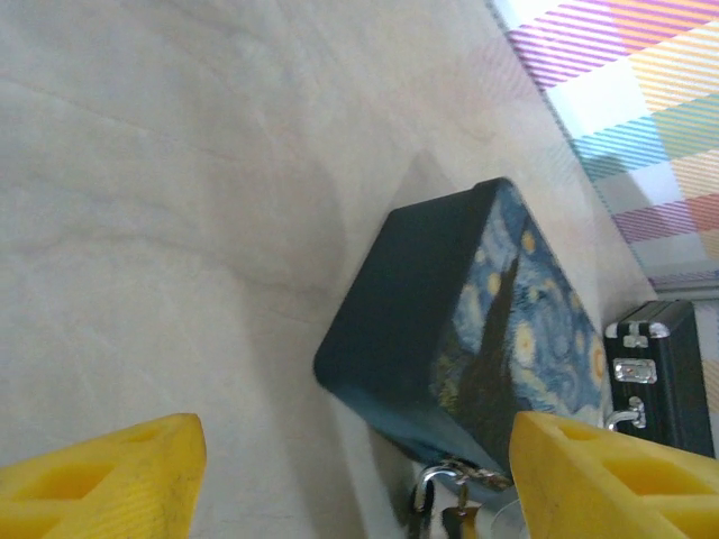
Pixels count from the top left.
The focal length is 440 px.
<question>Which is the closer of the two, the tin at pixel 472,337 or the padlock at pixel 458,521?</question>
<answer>tin</answer>
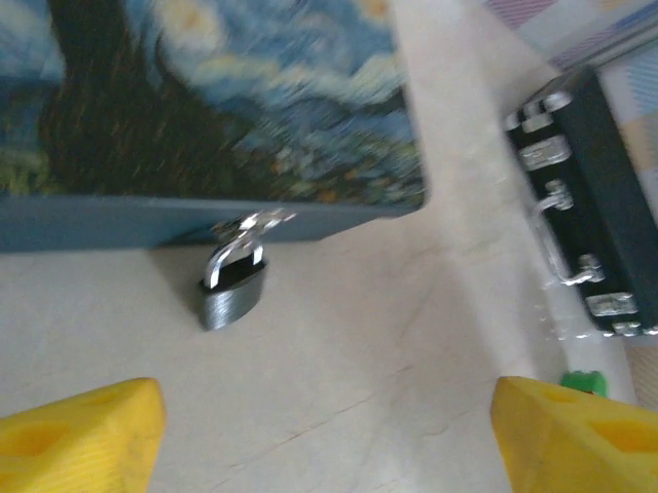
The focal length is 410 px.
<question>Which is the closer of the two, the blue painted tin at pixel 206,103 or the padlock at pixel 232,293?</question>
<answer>blue painted tin</answer>
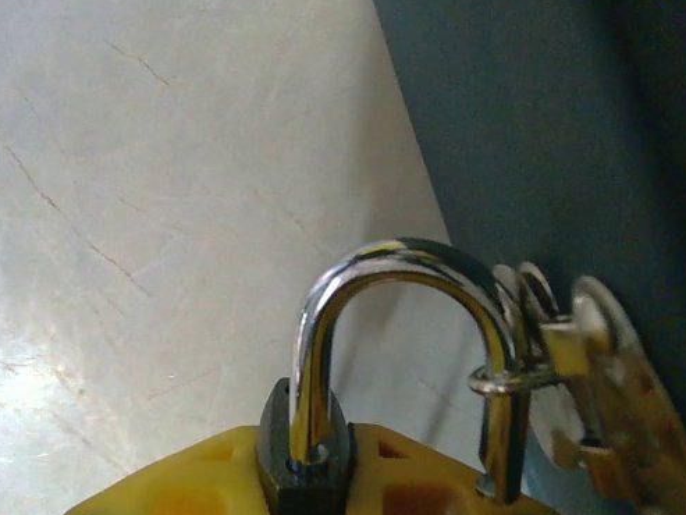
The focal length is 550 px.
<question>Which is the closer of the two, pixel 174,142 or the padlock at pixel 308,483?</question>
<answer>padlock at pixel 308,483</answer>
